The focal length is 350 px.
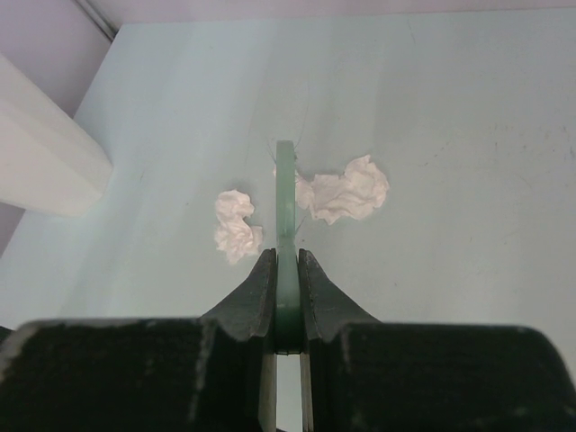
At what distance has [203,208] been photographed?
59.2 cm

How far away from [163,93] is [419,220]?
0.560 m

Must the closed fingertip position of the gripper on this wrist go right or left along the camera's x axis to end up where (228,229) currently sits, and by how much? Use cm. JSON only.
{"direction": "left", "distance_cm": 9.5}

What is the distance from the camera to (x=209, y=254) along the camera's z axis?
557 millimetres

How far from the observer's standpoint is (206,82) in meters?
0.700

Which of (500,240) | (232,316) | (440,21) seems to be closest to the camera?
(232,316)

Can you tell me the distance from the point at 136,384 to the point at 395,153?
1.777ft

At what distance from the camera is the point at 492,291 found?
0.429 m

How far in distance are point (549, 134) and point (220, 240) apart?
1.644 ft

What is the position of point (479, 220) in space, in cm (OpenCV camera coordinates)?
(25.5, 0.9, 46.4)

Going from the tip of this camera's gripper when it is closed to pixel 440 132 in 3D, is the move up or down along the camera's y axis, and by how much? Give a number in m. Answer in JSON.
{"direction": "up", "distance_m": 0.138}

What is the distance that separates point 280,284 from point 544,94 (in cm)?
57.7

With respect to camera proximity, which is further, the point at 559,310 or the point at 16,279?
the point at 16,279

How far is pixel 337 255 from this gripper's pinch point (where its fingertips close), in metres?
0.360

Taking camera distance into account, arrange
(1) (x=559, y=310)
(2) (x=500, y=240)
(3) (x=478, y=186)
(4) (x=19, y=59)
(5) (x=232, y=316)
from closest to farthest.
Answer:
1. (5) (x=232, y=316)
2. (1) (x=559, y=310)
3. (2) (x=500, y=240)
4. (3) (x=478, y=186)
5. (4) (x=19, y=59)

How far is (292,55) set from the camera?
66.5 centimetres

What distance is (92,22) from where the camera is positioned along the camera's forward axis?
33.35 inches

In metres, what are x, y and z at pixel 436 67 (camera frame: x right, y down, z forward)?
(0.242, -0.237, 0.572)

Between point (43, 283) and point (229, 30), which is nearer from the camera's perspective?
point (43, 283)

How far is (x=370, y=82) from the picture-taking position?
0.595 meters

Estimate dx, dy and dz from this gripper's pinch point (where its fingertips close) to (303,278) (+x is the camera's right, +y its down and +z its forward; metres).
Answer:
(0.006, 0.003, -0.041)

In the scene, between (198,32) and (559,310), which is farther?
(198,32)

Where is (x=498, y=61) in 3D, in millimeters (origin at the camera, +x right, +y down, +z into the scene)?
(331, -237, 546)

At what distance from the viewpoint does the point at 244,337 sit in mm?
64

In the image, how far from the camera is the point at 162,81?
73.6 centimetres

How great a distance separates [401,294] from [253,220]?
24.7cm

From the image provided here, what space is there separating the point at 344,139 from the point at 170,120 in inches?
13.72
